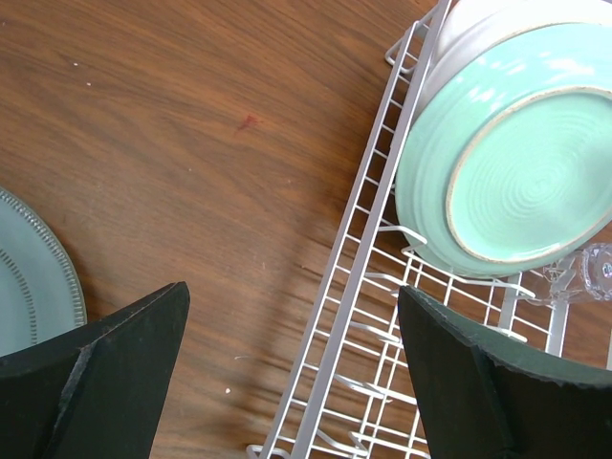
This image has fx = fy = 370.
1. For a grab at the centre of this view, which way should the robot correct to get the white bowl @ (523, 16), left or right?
right
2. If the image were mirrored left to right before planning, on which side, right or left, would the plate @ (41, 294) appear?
right
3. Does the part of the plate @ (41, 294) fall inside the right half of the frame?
no
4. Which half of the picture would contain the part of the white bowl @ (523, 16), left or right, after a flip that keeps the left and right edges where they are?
right
